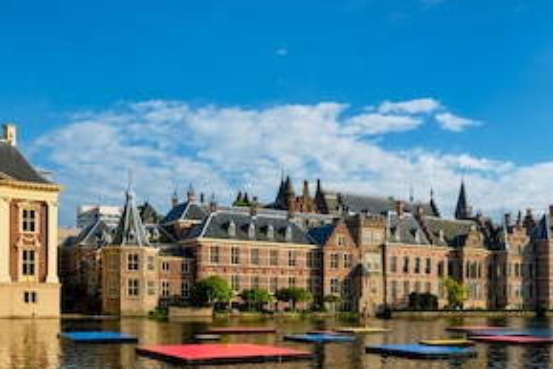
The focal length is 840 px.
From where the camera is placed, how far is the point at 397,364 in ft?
135

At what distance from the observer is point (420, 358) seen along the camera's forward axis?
44562mm

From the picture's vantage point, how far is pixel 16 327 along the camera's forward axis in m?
67.2

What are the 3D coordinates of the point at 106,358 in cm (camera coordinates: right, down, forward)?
(-825, 851, 4181)

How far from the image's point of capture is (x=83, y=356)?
140 ft

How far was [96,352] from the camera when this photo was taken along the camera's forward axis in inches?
1772

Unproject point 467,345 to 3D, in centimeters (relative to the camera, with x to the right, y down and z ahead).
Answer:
(1239, 1040, 5373)

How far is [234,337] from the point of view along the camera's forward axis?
60787 mm

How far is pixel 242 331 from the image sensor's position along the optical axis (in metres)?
67.3

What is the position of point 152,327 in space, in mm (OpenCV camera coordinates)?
(-10327, 12044, 71520)

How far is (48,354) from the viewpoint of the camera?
142ft

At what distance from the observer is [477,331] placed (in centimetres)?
6998
